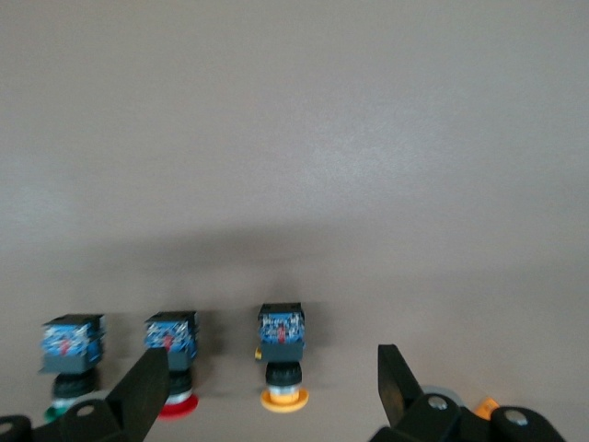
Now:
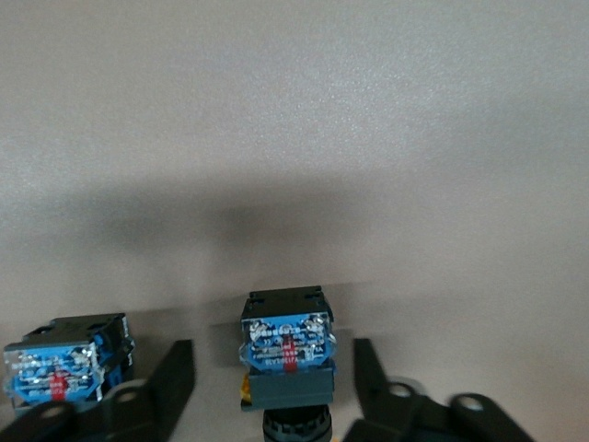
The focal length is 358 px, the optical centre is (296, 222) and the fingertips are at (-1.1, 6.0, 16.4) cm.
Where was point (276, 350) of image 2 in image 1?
[275, 331]
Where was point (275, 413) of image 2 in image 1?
[272, 364]
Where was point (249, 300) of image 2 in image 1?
[263, 307]
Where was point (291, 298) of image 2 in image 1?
[284, 307]
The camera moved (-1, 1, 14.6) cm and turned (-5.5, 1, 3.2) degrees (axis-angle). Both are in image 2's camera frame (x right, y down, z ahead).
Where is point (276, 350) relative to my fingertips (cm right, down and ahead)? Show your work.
Same point in image 1: (275, 331)
Lens distortion: small
With the camera's turn undone = (275, 331) rotated by (5.5, -1, -3.2) degrees = (274, 296)
Parallax in y = 296 - 350 = -54 px
Pixels from centre = 296 - 222 = 74 px
Depth = (focal length * move down - pixels from centre * move ahead) / parallax = (358 * 1 - 74 * 14.6) / (-54) = (358 - 1080.4) / (-54) = -722.4 / (-54) = 13.4 cm
Right of the camera = (x - centre x) * depth / focal length = (276 - 296) * 13.4 / 358 = -0.7 cm
Down from the camera = (y - centre y) * depth / focal length = (350 - 222) * 13.4 / 358 = 4.8 cm
Offset = (right, down, depth) - fingertips = (-0.7, 4.8, 13.4) - (-1.1, 6.0, 16.4) = (0.4, -1.2, -3.0) cm
If I closed now, would that point be between the fingertips? maybe
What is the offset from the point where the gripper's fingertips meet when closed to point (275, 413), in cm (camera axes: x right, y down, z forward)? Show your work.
Same point in image 1: (272, 364)
Lens distortion: small
With the camera's turn undone = (272, 364) rotated by (5.5, -1, -3.2) degrees = (273, 327)
Parallax in y = 327 - 413 = -86 px
Pixels from centre = 327 - 222 = 105 px
Depth = (focal length * move down - pixels from centre * move ahead) / parallax = (358 * 1 - 105 * 14.6) / (-86) = (358 - 1533) / (-86) = -1175 / (-86) = 13.7 cm
Right of the camera = (x - centre x) * depth / focal length = (275 - 296) * 13.7 / 358 = -0.8 cm
Down from the camera = (y - centre y) * depth / focal length = (413 - 222) * 13.7 / 358 = 7.3 cm
Offset = (right, down, depth) - fingertips = (-0.8, 7.3, 13.7) - (-1.1, 6.0, 16.4) = (0.3, 1.3, -2.7) cm
If I closed now, would that point be between the fingertips? maybe
